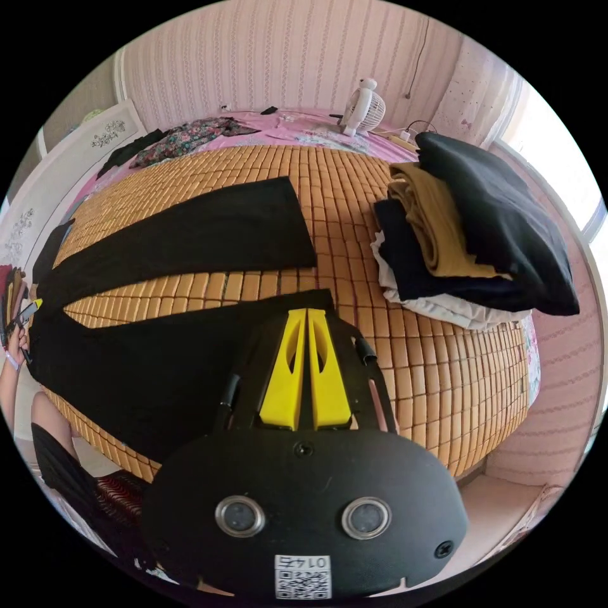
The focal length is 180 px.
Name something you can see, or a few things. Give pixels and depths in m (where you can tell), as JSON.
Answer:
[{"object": "pants", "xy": [190, 234], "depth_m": 0.228}, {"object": "small fan", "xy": [365, 104]}]

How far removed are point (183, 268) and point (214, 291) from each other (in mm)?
64

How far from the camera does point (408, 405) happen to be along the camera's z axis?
0.552 feet

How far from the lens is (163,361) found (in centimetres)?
16.1

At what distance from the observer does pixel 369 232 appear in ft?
0.857

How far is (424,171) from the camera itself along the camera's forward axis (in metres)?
0.150

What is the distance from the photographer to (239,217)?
247 mm

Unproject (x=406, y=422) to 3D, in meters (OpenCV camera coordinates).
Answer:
(0.117, 0.127, 0.161)

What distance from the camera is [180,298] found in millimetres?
192

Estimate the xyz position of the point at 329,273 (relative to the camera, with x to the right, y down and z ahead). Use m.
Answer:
(0.031, -0.048, 0.221)

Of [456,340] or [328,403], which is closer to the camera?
[328,403]

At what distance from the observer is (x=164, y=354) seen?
0.538 feet

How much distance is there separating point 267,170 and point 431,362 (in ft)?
1.542

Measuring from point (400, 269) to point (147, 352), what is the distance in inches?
12.13

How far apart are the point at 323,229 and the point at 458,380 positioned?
29.5cm

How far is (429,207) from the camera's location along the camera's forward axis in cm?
13.2

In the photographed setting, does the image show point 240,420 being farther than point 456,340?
No

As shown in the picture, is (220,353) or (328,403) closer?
(328,403)
